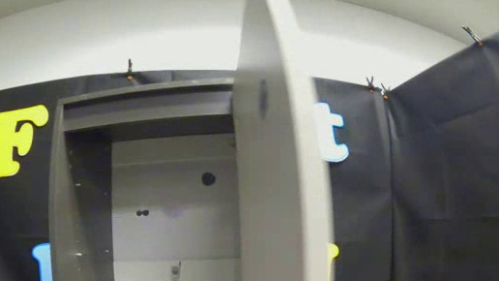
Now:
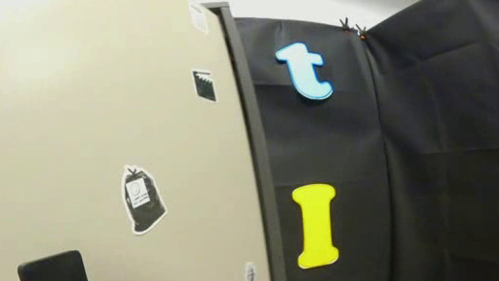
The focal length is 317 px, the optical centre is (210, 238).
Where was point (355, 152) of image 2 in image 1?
[364, 214]
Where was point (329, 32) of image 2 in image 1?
[353, 91]
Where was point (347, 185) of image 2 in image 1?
[352, 246]
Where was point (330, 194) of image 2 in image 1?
[335, 253]
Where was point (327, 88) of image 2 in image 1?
[343, 151]
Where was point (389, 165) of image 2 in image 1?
[394, 227]
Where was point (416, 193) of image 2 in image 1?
[416, 255]
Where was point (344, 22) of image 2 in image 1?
[370, 81]
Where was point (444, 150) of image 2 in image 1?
[445, 216]
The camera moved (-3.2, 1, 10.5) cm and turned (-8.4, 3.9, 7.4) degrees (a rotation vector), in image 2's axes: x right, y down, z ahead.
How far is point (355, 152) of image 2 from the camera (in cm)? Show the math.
In image 1: (364, 214)
Lens distortion: too large to triangulate
Estimated depth ≈ 96.2 cm
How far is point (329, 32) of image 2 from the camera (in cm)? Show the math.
In image 1: (353, 91)
Lens distortion: too large to triangulate
Estimated depth ≈ 89.9 cm
